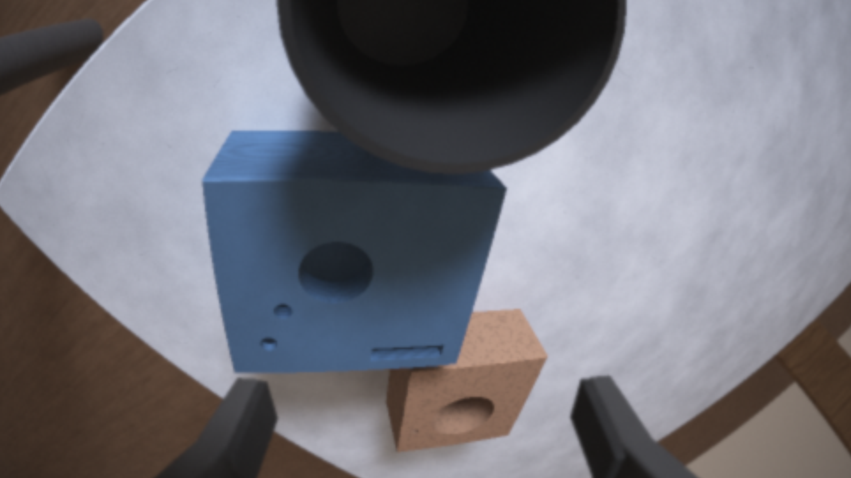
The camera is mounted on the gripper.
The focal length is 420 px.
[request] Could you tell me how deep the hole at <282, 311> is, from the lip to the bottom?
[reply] 0.7 cm
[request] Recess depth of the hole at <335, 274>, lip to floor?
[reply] 1.5 cm
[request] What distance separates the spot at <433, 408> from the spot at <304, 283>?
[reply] 12.9 cm
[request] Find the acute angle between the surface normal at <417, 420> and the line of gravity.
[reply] 1 deg
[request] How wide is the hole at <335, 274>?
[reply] 3.0 cm
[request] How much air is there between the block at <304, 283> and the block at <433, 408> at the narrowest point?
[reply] 1.6 cm
